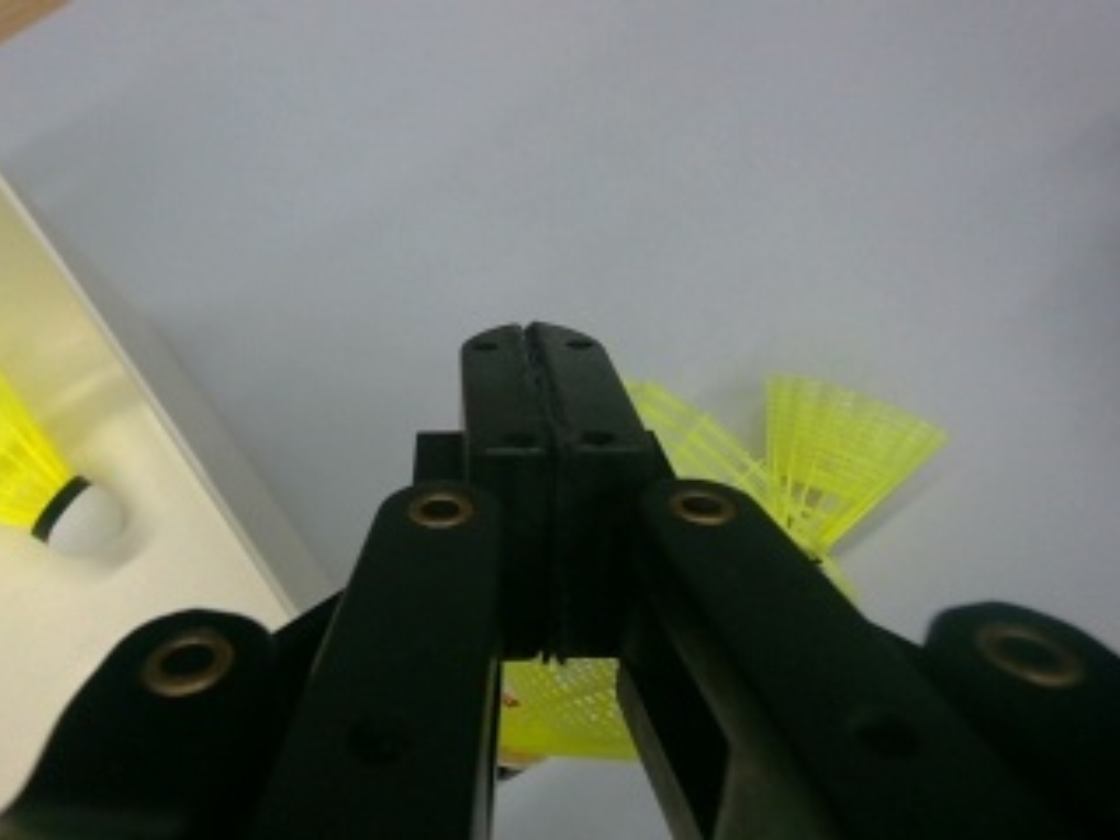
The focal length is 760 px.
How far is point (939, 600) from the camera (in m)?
0.305
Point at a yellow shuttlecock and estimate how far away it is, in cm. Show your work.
Location: (852, 446)
Endpoints: (771, 380), (880, 498)
Span in pixels = √((880 − 771)² + (498 − 380)²) = 161 px
Actual span ≈ 5.6 cm
Distance = focal length × actual span ÷ span in pixels = 760 × 5.6 ÷ 161 = 26.4 cm
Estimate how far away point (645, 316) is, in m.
0.325
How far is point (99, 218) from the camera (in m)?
0.324
